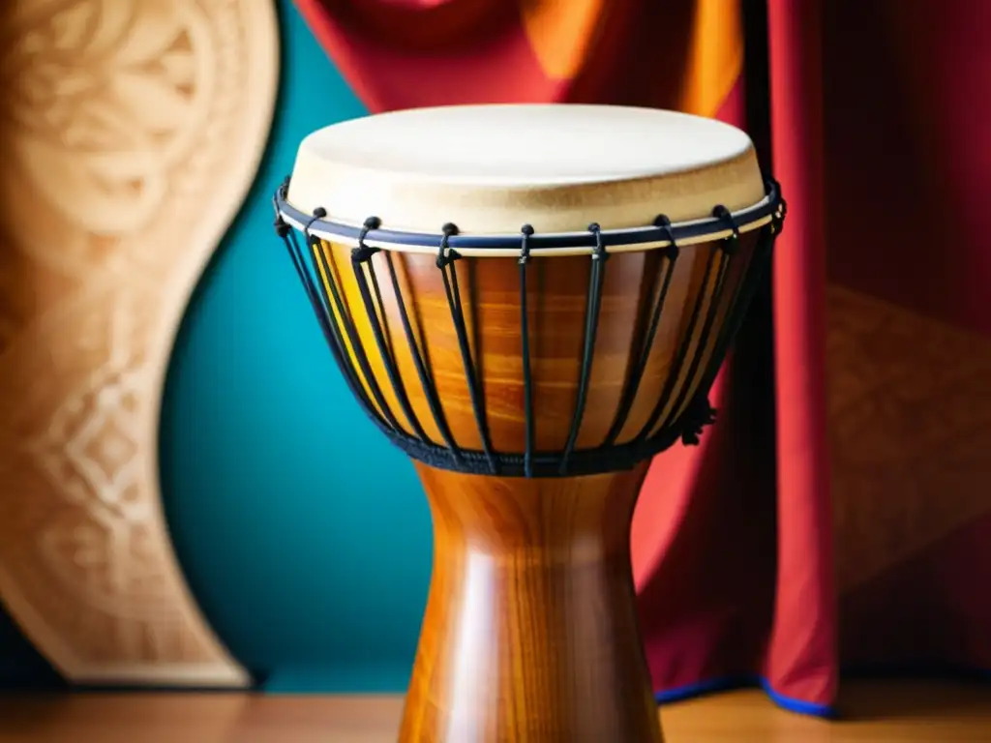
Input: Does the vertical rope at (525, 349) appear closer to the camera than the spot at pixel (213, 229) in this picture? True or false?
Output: True.
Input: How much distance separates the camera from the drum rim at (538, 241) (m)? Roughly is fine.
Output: About 1.12 m.
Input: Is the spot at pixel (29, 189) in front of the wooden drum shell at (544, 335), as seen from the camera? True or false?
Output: False.
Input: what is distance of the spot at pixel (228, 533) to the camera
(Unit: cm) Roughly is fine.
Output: Approximately 168 cm.
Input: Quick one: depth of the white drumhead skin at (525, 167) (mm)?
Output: Roughly 1149 mm.
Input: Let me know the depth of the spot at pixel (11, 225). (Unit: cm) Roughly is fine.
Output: 160 cm or so.
